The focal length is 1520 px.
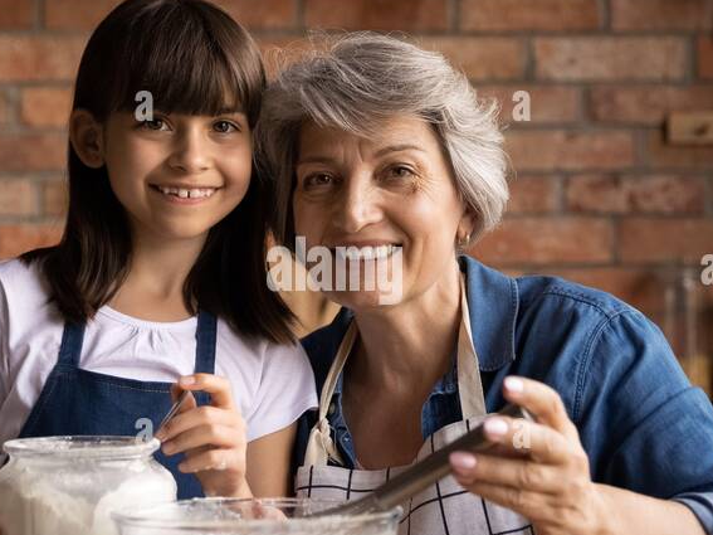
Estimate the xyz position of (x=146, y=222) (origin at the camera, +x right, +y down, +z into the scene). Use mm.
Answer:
(-225, -48, 1624)

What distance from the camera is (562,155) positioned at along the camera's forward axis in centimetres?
312

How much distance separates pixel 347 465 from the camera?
5.08 feet

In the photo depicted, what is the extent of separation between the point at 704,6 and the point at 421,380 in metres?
1.81

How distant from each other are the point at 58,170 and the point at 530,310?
171 centimetres

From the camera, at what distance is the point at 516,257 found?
311cm

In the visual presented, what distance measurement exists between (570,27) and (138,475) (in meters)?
2.20

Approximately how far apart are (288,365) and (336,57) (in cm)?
35

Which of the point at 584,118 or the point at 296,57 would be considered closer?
the point at 296,57

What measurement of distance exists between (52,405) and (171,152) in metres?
0.30

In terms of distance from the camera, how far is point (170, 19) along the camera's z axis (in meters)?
1.61

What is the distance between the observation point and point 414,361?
5.14 feet

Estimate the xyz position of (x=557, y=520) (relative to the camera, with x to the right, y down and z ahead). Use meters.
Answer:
(0.15, 0.19, 1.16)

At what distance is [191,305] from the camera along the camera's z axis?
67.1 inches

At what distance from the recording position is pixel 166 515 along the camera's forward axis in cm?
107

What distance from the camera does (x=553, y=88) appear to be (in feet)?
10.2

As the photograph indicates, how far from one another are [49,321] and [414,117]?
47 centimetres

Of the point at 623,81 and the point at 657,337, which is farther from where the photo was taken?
the point at 623,81

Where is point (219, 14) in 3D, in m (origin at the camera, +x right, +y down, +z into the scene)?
(-0.15, -0.27, 1.64)

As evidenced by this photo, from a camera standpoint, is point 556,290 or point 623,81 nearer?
point 556,290

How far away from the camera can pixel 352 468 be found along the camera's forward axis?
1544mm
